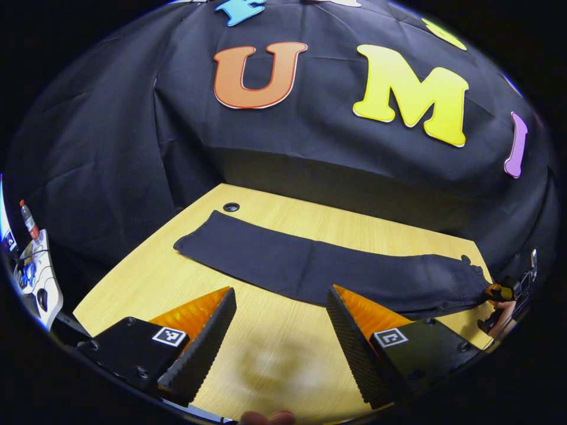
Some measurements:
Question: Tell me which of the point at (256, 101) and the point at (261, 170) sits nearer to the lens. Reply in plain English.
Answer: The point at (256, 101) and the point at (261, 170) differ in depth, and the closer of them is the point at (256, 101).

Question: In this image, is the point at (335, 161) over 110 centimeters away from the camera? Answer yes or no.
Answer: no

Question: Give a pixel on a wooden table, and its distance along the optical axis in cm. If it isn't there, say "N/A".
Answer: (157, 283), 31.2 centimeters

